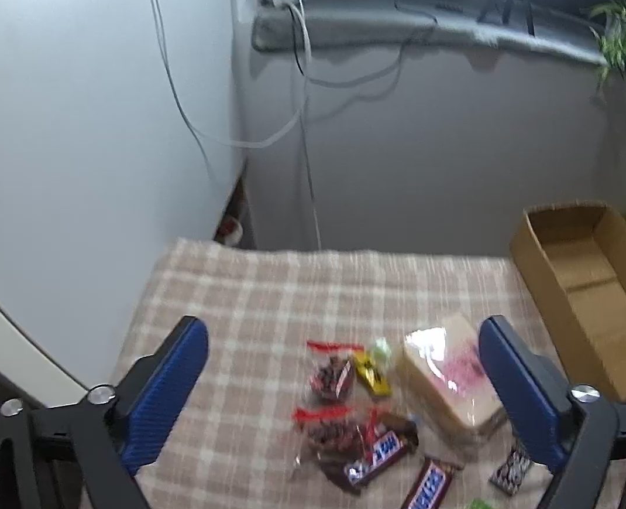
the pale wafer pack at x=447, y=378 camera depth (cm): 27.9
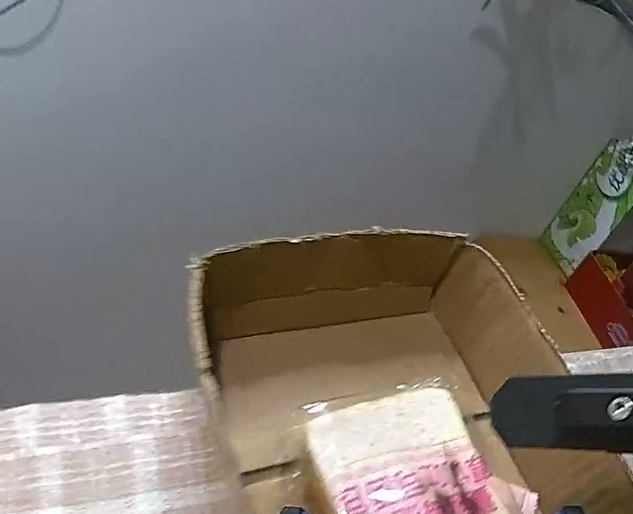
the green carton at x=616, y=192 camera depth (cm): 73.9
